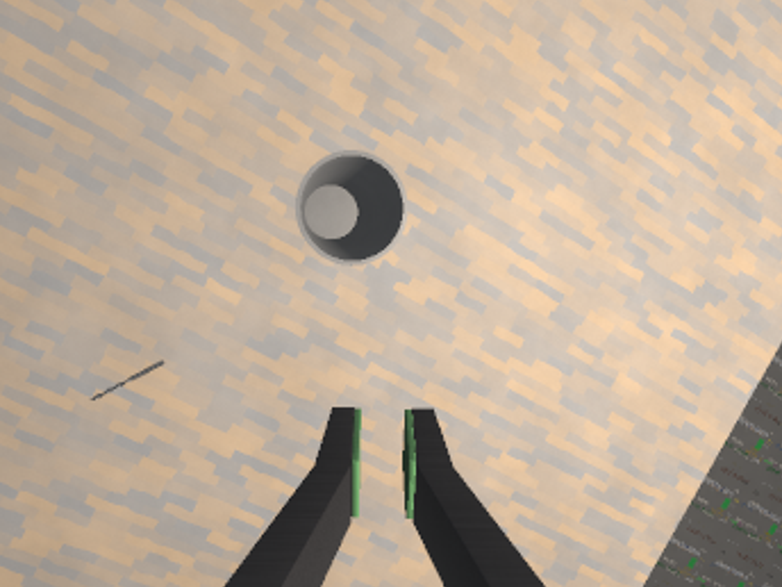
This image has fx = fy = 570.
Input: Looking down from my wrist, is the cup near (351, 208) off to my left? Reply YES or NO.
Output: YES.
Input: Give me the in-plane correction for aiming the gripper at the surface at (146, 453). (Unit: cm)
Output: Left: 18.0 centimetres and down: 23.1 centimetres.
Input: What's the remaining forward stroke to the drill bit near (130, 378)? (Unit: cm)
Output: 26.5 centimetres.
